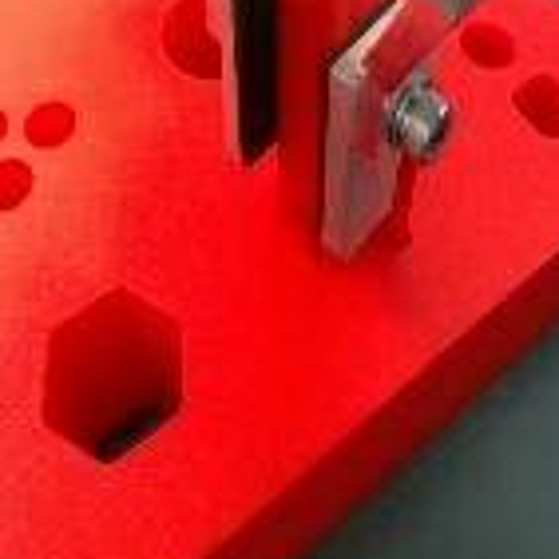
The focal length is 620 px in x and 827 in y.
1. Could you figure out which of the point at (1, 335) and the point at (53, 109) is farther away? Reply in plain English.
The point at (53, 109).
2. Checking: how far is the point at (442, 378) from the point at (299, 267)? Reply in plain English.
I'd say 1.7 in.
3. Tell me how far it is between the point at (545, 140) and the point at (53, 109). Reply in plain English.
Straight line: 5.8 in.
